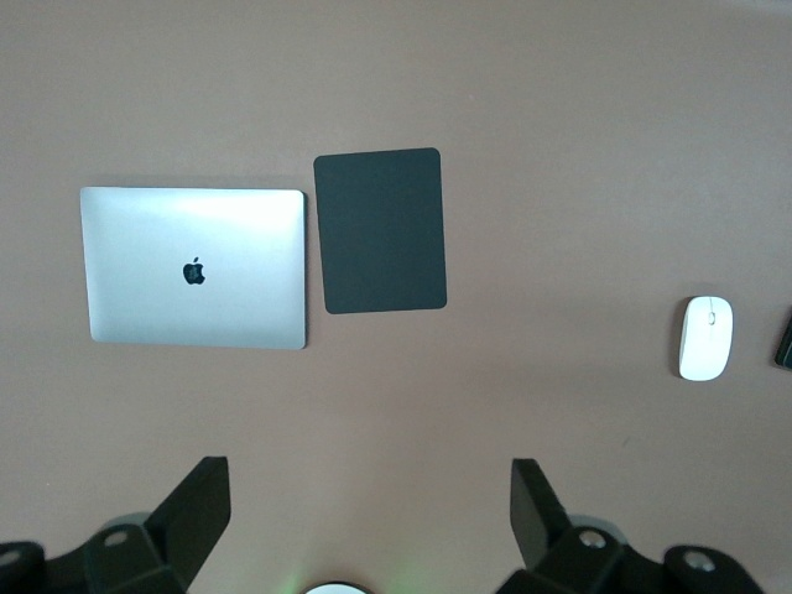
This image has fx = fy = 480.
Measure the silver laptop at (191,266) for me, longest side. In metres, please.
0.305 meters
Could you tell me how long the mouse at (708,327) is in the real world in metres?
0.112 meters
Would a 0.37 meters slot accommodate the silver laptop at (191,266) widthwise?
yes
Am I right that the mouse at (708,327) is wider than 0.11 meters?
no
